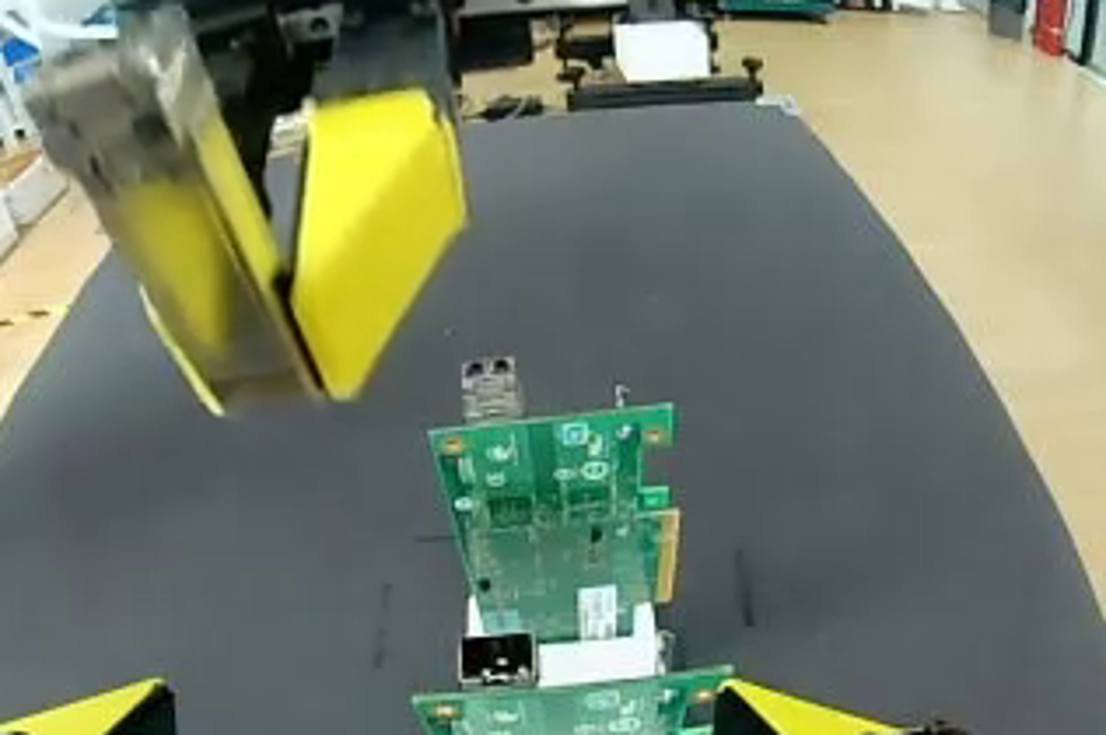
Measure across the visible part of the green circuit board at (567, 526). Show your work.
Real size ≈ 6.9 cm
Edges: (456, 539), (678, 515)
Apparent size = √((678 − 456)² + (539 − 515)²) = 223 px
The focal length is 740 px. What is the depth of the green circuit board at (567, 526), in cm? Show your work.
Distance from the camera = focal length × real size / apparent size = 740 × 6.9 / 223 = 22.9 cm
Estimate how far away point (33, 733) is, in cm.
7.7
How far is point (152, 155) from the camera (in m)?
0.06
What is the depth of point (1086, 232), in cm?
160.0
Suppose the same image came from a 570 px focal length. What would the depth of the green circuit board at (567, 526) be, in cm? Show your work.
Distance from the camera = focal length × real size / apparent size = 570 × 6.9 / 223 = 17.6 cm
